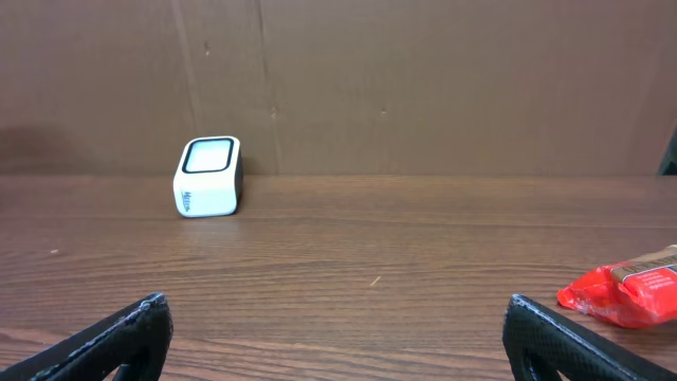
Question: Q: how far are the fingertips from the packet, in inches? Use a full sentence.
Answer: The gap from the gripper tips to the packet is around 11.8 in.

